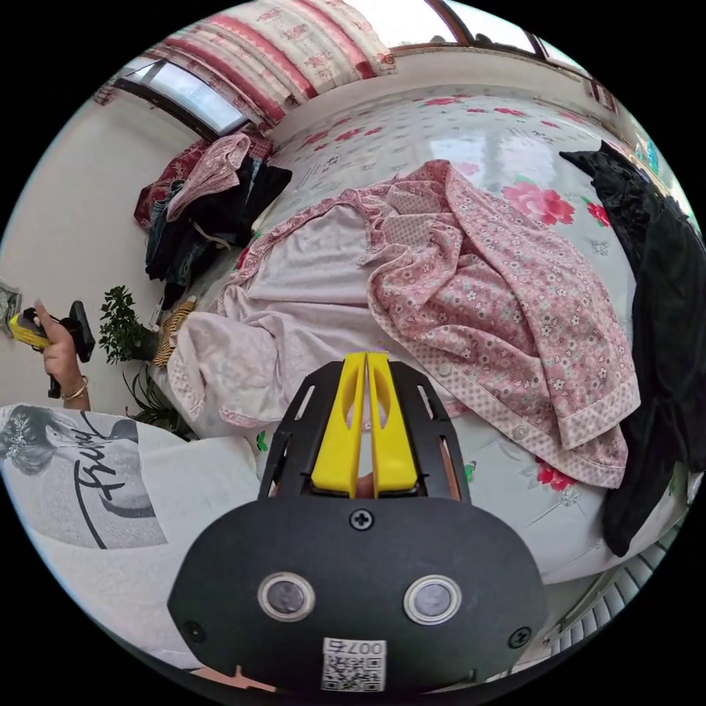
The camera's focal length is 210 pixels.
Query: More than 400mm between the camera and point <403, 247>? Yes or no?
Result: no
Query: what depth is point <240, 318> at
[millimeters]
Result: I'd say 416mm.
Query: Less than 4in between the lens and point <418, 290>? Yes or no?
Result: no
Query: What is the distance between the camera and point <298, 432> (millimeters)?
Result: I'd estimate 73mm.
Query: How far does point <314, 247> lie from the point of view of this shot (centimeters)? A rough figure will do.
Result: Its depth is about 36cm.
